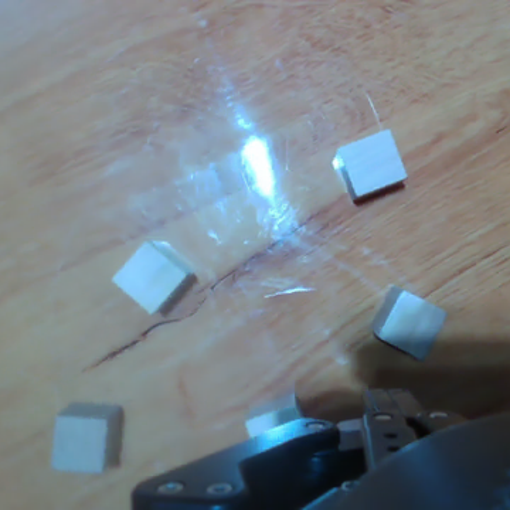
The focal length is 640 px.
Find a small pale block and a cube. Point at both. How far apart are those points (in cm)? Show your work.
Small pale block: at (367, 160), depth ≈ 35.1 cm
Cube: at (88, 422), depth ≈ 35.4 cm
Gap in the image plane ≈ 21.1 cm
Depth gap = 35.4 − 35.1 = 0.3 cm
Straight-line distance = √(gap in the image plane² + depth gap²) = √(21.1² + 0.3²) = 21.1 cm
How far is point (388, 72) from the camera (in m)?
0.380
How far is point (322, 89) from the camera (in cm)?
38.1
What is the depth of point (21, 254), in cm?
38.6
